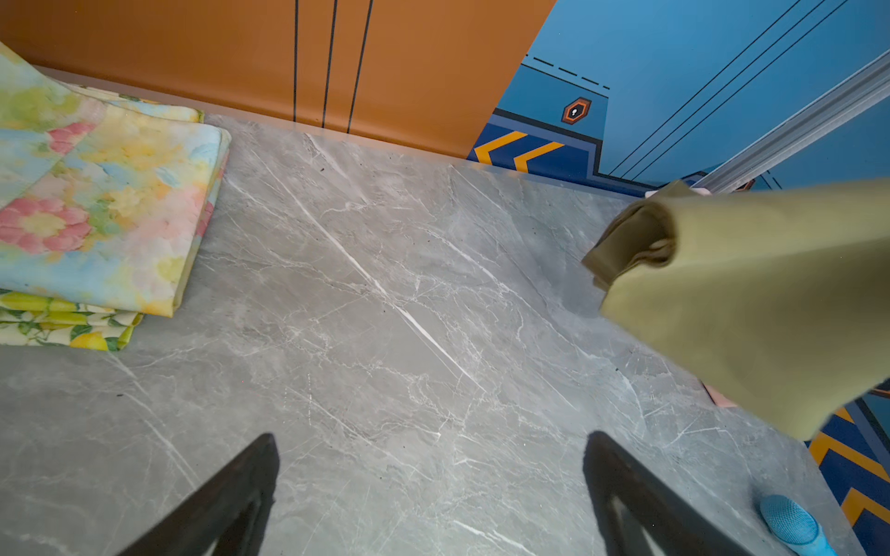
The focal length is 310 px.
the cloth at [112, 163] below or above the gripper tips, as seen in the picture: above
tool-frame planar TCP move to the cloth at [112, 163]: left 0.267 m, then up 0.048 m
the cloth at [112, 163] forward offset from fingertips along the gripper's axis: 0.207 m
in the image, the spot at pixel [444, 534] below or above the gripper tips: below
